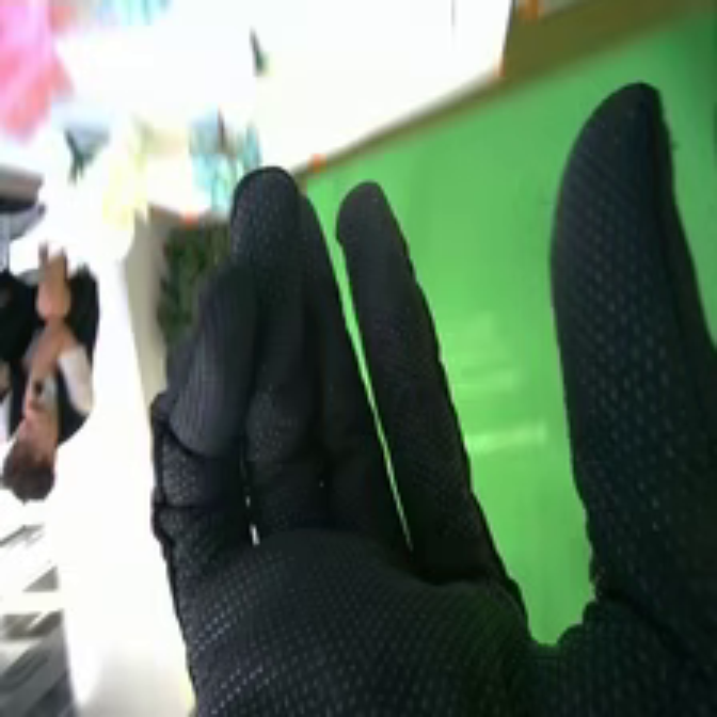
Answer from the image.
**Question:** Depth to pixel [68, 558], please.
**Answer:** Pixel [68, 558] sits about 280.7 centimeters away.

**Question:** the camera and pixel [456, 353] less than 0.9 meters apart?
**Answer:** No

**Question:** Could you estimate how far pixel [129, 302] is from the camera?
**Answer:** It's about 252.8 centimeters away.

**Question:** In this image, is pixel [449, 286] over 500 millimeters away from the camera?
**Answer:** Yes

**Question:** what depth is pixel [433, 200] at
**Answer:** Somewhere near 117.9 centimeters.

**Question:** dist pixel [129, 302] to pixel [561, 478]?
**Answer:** Roughly 269.6 centimeters.

